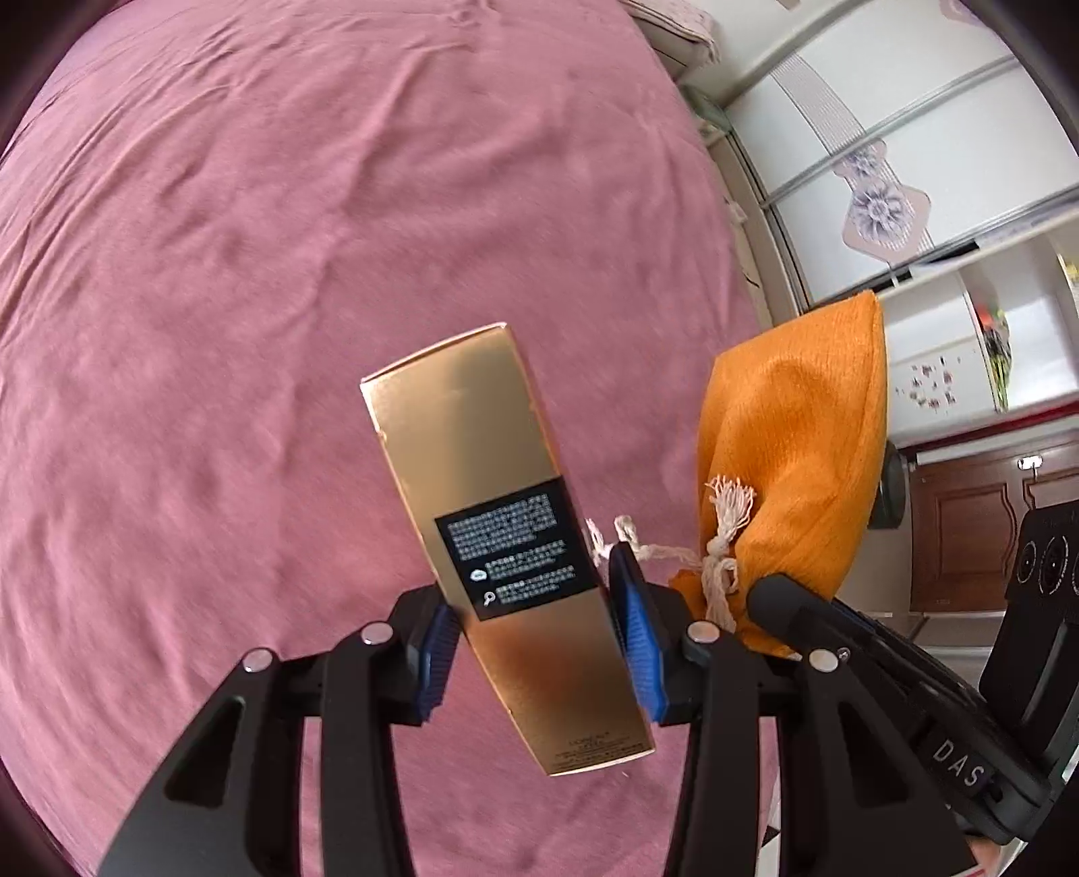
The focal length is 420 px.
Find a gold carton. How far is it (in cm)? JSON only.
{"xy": [455, 412], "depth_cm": 8.5}
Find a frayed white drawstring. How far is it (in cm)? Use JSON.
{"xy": [732, 498], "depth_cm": 13.3}
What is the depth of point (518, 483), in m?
0.088
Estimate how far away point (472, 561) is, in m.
0.090
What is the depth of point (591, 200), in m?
0.271
